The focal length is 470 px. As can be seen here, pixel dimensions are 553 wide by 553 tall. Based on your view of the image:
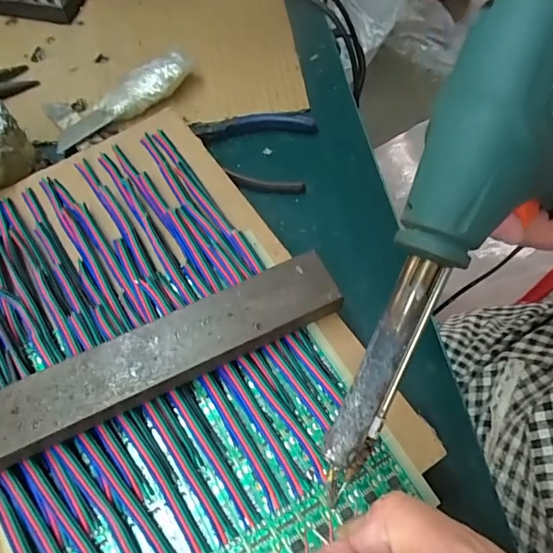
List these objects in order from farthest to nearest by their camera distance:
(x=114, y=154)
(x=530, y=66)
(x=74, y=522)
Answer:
(x=114, y=154)
(x=74, y=522)
(x=530, y=66)

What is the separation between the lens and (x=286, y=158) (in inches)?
13.56

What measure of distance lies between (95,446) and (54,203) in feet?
0.48

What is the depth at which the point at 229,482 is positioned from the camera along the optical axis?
197 mm

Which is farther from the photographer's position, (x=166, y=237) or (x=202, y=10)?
(x=202, y=10)

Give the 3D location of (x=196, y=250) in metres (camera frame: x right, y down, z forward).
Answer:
(-0.043, -0.014, 0.250)

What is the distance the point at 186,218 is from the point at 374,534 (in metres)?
0.18

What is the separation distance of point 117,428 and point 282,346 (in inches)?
3.33

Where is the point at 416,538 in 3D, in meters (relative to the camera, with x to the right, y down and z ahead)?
(0.047, 0.087, 0.150)

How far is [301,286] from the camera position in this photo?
0.22m

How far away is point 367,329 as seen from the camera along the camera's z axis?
0.27 meters

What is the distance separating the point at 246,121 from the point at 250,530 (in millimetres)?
273

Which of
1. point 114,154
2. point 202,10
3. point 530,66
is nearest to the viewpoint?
point 530,66

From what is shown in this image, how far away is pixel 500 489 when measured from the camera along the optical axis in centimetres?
26.3

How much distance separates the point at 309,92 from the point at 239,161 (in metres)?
0.09

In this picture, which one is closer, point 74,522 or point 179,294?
point 74,522

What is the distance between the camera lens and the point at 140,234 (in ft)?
0.85

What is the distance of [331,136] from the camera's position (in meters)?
0.35

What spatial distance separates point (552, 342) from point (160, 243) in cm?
27.4

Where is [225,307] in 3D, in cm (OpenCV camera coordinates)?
(-2.4, 1.5, 21.5)

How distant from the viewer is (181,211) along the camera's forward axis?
0.26 m

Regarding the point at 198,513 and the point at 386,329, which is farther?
the point at 198,513

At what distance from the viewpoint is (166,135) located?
0.30m
